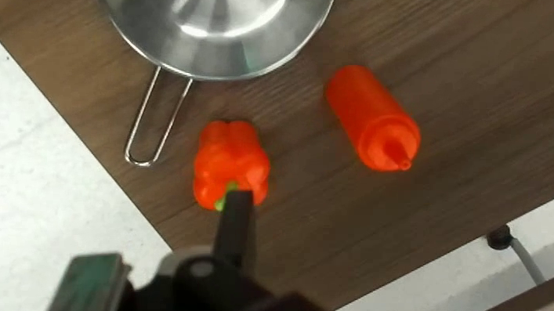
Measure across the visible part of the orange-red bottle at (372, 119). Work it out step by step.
Physical size ≈ 3.5 cm
Opposite edges: (350, 139), (395, 100)
Size in the image = √((395 - 350)² + (139 - 100)²) = 60 px
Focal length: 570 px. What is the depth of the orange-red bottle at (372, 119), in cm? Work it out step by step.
Depth = focal length · physical size / size in the image = 570 · 3.5 / 60 = 33.2 cm
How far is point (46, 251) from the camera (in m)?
1.218
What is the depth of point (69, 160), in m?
1.140
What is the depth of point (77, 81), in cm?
36.8
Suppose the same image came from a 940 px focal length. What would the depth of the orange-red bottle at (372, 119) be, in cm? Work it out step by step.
Depth = focal length · physical size / size in the image = 940 · 3.5 / 60 = 54.8 cm
